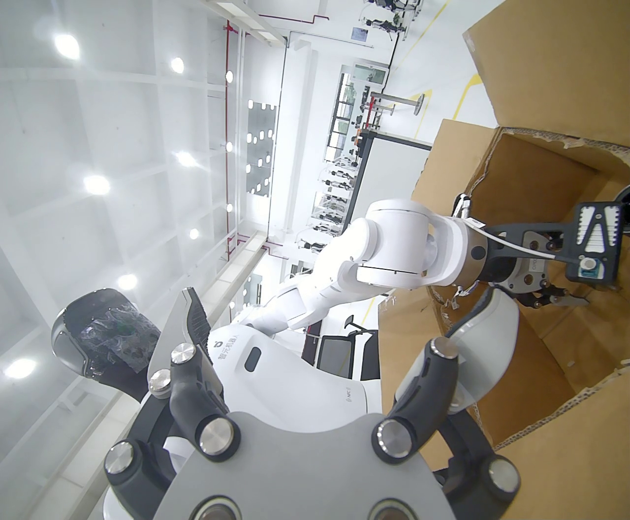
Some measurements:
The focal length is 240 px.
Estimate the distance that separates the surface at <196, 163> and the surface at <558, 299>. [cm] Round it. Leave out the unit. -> 528
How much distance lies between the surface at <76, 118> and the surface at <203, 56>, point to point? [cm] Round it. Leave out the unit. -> 239
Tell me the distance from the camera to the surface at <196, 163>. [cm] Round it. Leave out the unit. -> 450
